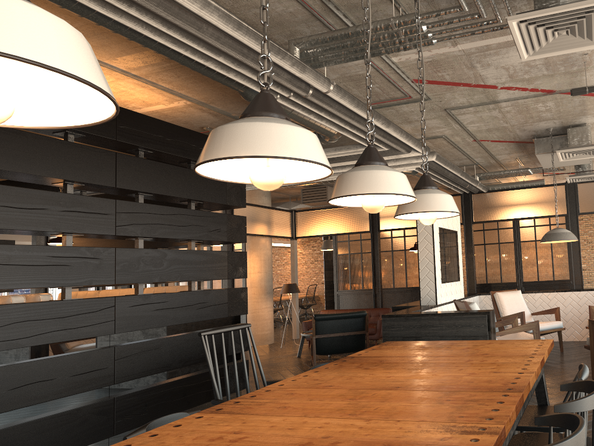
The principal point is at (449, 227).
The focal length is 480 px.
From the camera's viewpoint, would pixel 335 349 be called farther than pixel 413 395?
Yes

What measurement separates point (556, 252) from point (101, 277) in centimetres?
779

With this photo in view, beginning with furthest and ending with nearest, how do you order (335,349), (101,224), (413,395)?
(335,349)
(101,224)
(413,395)

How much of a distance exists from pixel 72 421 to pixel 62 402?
0.51ft

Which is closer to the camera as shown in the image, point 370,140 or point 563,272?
point 370,140

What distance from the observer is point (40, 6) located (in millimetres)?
3112

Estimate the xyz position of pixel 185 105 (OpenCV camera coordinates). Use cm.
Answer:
(-273, -126, 497)

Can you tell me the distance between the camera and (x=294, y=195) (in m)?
10.8

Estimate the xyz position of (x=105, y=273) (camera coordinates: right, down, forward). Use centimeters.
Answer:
(-267, 36, 373)

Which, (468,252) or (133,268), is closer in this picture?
(133,268)

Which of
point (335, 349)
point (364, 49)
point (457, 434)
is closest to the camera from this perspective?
point (457, 434)

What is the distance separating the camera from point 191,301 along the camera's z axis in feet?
14.8

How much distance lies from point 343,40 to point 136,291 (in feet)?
9.13

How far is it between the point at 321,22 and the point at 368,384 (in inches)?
105

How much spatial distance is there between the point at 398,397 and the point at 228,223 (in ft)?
12.8

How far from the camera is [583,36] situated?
3.13 m

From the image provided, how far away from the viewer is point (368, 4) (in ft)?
6.68

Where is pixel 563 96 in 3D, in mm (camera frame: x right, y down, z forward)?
(1253, -1452, 5346)

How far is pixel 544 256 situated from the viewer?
9873 millimetres

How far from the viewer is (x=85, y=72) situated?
2.31ft

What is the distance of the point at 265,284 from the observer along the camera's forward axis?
9648 millimetres

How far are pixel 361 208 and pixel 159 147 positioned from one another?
18.9 ft

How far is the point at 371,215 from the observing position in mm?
9905
